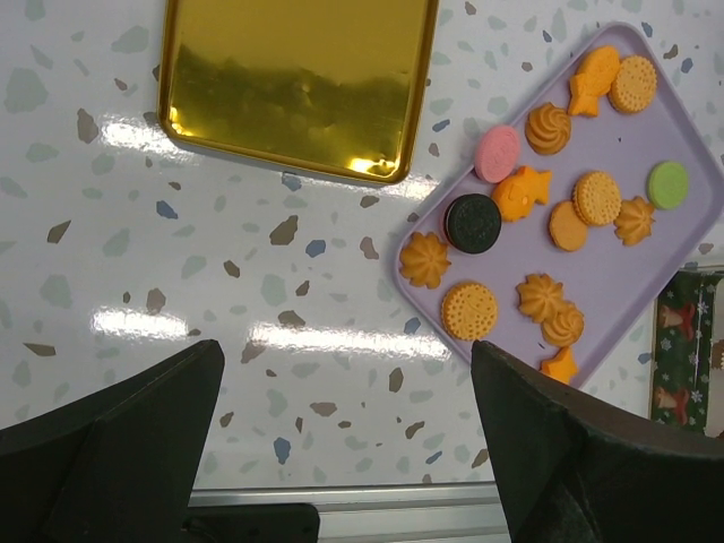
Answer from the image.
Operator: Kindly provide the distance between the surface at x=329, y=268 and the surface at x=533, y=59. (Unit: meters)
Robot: ~0.241 m
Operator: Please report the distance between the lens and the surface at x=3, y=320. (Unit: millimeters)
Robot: Estimated at 271 mm.
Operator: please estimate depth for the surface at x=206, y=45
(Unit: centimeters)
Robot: Roughly 28.5 cm.
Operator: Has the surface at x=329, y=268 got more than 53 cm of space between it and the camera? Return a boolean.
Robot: False
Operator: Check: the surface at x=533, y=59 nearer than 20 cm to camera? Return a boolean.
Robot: False
